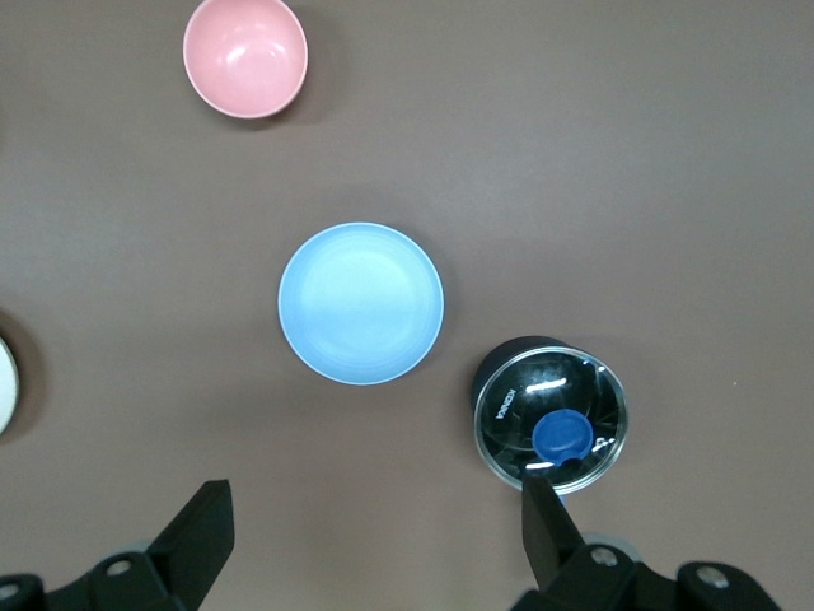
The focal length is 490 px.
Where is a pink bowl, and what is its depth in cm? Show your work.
Pixel: (244, 57)
Endpoints: (183, 59), (308, 59)
Apparent size = 308 - 183 = 125 px
True size ≈ 13.9 cm
Depth = focal length * true size / apparent size = 490 * 13.9 / 125 = 54.5 cm
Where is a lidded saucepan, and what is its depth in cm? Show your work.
Pixel: (552, 414)
Endpoints: (475, 415), (626, 415)
Apparent size = 626 - 475 = 151 px
True size ≈ 16.4 cm
Depth = focal length * true size / apparent size = 490 * 16.4 / 151 = 53.2 cm
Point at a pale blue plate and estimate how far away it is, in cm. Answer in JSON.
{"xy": [363, 303], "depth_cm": 61.2}
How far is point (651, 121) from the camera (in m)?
0.586
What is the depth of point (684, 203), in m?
0.596
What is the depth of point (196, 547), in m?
0.125
